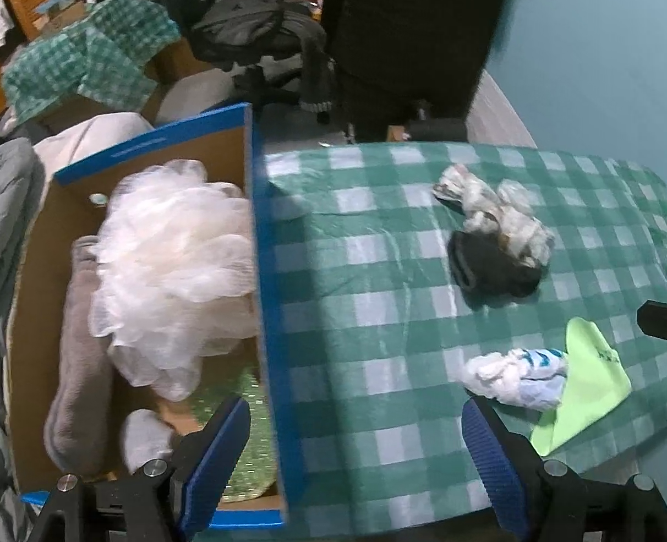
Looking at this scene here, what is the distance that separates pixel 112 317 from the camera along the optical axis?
18.6cm

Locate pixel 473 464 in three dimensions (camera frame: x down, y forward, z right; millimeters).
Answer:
(160, 232, 117)

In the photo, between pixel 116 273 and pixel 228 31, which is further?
pixel 228 31

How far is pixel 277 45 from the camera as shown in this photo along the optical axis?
0.934m

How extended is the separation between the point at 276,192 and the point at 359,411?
23.5 centimetres

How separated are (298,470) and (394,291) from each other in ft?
0.569

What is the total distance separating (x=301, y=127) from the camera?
4.527 feet

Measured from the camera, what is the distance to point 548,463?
0.063 m

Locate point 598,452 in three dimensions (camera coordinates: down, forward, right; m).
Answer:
(0.171, 0.219, 0.261)

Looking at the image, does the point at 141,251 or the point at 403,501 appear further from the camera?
the point at 403,501

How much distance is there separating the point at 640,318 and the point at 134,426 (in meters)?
0.351

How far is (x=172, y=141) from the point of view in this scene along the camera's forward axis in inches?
10.59

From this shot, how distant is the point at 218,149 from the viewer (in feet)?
0.947

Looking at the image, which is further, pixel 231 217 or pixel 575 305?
pixel 575 305

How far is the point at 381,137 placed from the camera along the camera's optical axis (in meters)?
1.275

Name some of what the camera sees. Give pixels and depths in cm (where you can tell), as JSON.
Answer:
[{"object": "small grey sock", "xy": [143, 436], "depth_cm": 21.3}, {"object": "bench", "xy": [356, 323], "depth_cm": 29.1}, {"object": "box", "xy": [268, 323]}, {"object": "grey plush", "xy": [80, 373], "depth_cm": 19.1}, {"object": "green sparkly cloth", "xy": [259, 447], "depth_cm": 20.6}, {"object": "white pouf", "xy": [175, 273], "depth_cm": 20.0}]

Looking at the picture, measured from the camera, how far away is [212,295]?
0.200 meters

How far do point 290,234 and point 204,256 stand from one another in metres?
0.132
